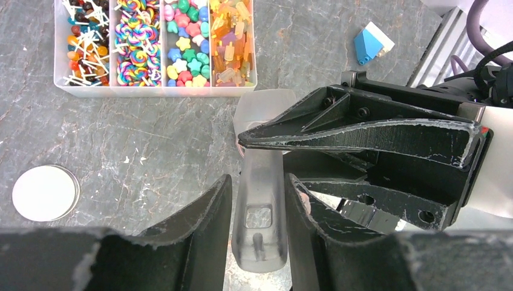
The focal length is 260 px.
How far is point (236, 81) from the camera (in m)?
0.438
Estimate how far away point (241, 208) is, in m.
0.125
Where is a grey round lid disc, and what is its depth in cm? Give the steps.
Pixel: (45, 187)
Edge pixels: (40, 167), (49, 220)
Apparent size = √((49 - 40)² + (220 - 167)²) = 54 px
Physical size ≈ 8.1 cm
Distance = focal length · physical size / apparent size = 260 · 8.1 / 54 = 39.0 cm
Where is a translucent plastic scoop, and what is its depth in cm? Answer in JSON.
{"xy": [259, 236], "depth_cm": 11.7}
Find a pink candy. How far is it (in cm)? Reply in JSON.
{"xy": [166, 14], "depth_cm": 42.4}
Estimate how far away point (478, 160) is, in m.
0.136
